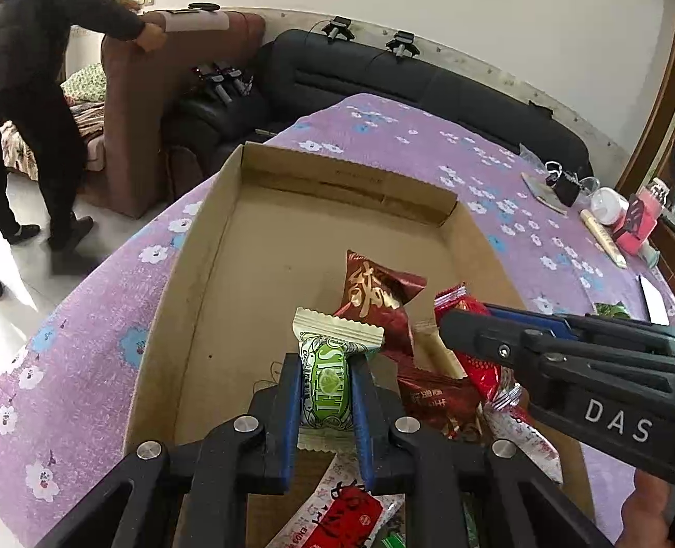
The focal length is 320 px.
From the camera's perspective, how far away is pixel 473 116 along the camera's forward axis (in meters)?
1.307

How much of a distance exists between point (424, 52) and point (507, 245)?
1.561 metres

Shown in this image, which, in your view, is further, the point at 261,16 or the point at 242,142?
the point at 261,16

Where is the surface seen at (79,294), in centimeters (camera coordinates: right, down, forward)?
(-15.6, 1.2, 14.6)

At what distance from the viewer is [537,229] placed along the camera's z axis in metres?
0.378

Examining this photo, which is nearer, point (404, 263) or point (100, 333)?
point (100, 333)

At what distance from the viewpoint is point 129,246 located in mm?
184

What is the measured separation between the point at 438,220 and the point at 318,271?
14.8 cm

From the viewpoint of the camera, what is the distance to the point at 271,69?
4.428 feet

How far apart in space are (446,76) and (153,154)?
1393 mm

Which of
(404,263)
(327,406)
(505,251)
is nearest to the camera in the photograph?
(327,406)

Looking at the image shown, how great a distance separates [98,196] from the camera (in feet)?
3.861

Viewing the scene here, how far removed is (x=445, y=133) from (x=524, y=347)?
60.7 centimetres

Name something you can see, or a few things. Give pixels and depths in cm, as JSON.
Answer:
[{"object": "black sofa", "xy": [406, 88], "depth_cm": 129.8}, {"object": "cardboard box", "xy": [204, 254], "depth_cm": 16.5}, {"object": "dark red snack bag", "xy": [375, 296], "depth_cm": 15.6}, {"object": "brown armchair", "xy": [141, 104], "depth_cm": 90.8}]

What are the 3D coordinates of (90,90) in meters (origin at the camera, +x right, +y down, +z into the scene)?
(-1.545, -1.187, 1.304)

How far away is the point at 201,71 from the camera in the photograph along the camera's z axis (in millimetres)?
1008

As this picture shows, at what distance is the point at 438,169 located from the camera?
415 mm

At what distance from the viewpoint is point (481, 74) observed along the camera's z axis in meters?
1.337
